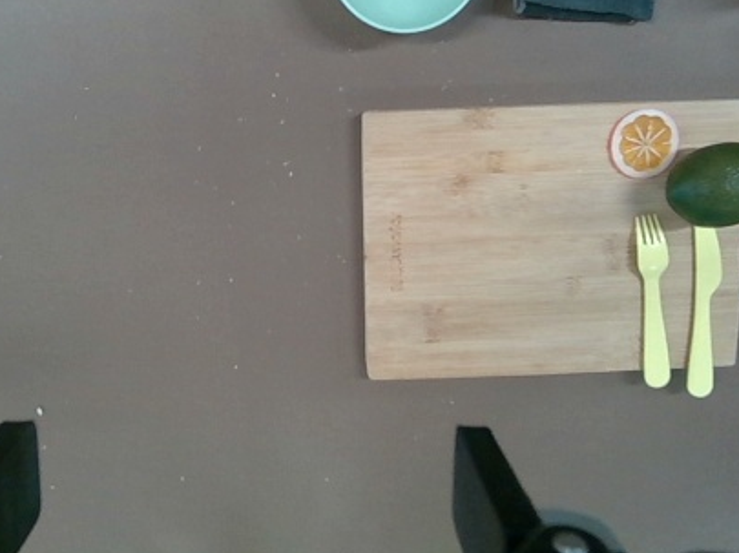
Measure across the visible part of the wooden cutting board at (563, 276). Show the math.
Physical size ≈ 23.7 cm
Opposite edges: (558, 106), (566, 372)
Size in the image = √((566 − 558)² + (372 − 106)²) = 266 px
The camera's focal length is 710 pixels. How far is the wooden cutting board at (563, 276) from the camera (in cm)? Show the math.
Distance from the camera = focal length × physical size / size in the image = 710 × 23.7 / 266 = 63.3 cm
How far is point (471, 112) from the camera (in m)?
0.583
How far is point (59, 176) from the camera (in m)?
0.610
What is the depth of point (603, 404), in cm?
64.8
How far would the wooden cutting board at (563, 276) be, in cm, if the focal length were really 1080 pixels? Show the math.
Distance from the camera = focal length × physical size / size in the image = 1080 × 23.7 / 266 = 96.2 cm
